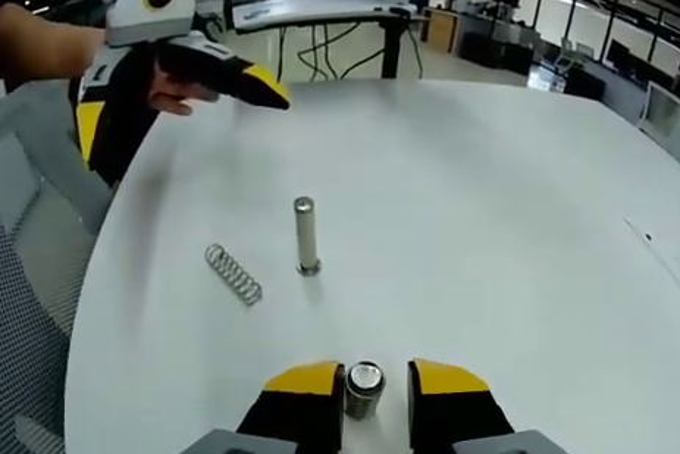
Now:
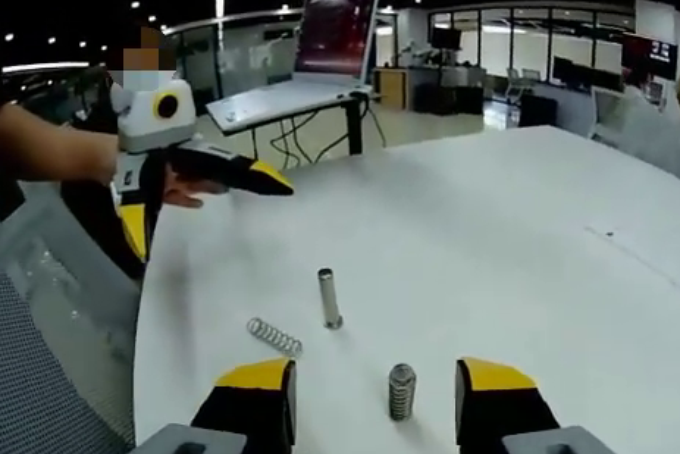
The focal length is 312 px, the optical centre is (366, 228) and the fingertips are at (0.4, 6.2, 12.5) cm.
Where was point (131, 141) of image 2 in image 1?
[114, 33]
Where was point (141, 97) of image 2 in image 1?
out of view
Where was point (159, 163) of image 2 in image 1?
[145, 60]
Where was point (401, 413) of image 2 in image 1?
[362, 415]
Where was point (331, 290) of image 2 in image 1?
[310, 225]
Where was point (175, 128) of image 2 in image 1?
[167, 20]
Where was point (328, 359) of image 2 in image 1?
[289, 313]
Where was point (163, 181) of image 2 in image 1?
[150, 81]
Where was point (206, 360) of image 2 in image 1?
[158, 284]
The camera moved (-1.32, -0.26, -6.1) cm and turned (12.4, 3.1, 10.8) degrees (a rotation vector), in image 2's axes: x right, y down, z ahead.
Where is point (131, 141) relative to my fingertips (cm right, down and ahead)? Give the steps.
Same point in image 1: (114, 33)
Lens distortion: too large to triangulate
Estimated depth ≈ 20.4 cm
Right of the camera ≈ -20.1 cm
Down from the camera ≈ -7.4 cm
Offset = (right, down, depth) - fingertips = (-20.1, -7.4, 20.4) - (0.4, 6.2, 12.5) = (-20.5, -13.6, 7.9) cm
Is that point where the fingertips would close? no
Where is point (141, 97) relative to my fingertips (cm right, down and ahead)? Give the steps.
Same point in image 1: out of view, so can't triangulate
Estimated depth ≈ 19.5 cm
Right of the camera ≈ -18.9 cm
Down from the camera ≈ -10.9 cm
Offset = (right, down, depth) - fingertips = (-18.9, -10.9, 19.5) - (0.4, 6.2, 12.5) = (-19.3, -17.1, 7.0) cm
Is that point where the fingertips would close? no
